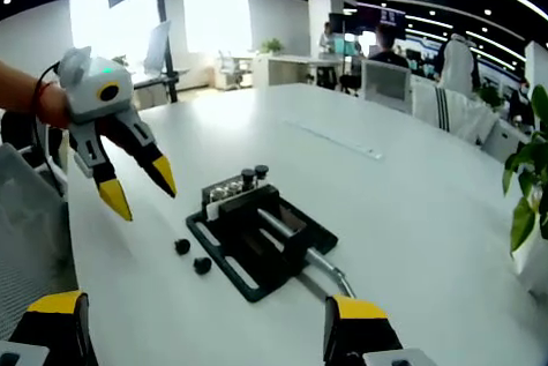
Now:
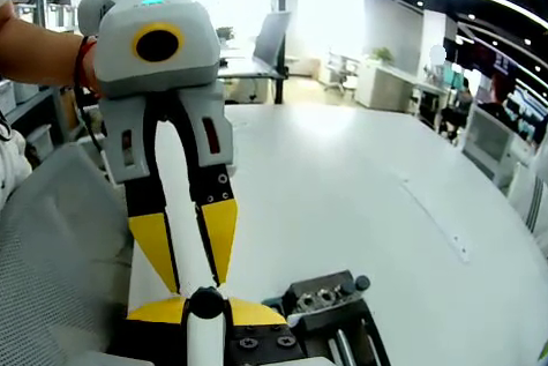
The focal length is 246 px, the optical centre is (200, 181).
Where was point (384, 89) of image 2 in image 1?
[280, 77]
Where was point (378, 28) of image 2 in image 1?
[266, 22]
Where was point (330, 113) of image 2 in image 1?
[221, 97]
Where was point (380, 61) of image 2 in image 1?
[271, 53]
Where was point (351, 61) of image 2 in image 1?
[243, 60]
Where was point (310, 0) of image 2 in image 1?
[196, 13]
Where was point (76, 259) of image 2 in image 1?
[22, 231]
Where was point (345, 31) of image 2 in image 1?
[233, 34]
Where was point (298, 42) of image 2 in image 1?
[189, 55]
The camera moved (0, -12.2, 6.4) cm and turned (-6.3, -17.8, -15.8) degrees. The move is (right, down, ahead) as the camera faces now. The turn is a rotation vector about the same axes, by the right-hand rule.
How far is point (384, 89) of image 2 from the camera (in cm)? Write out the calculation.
Same point in image 1: (280, 77)
Lens distortion: too large to triangulate
Depth by eye ≈ 264.0 cm
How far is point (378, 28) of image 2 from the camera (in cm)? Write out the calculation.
Same point in image 1: (266, 22)
Lens distortion: too large to triangulate
Depth by eye ≈ 318.0 cm
